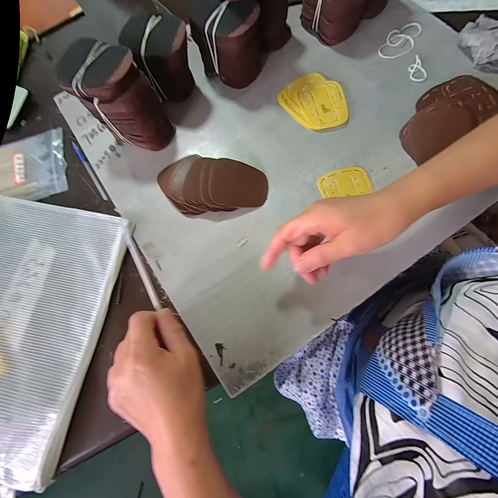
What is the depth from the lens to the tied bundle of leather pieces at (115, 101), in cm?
31.6
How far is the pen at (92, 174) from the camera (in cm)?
36.0
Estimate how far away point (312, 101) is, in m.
0.366
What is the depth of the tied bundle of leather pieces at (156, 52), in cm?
34.7
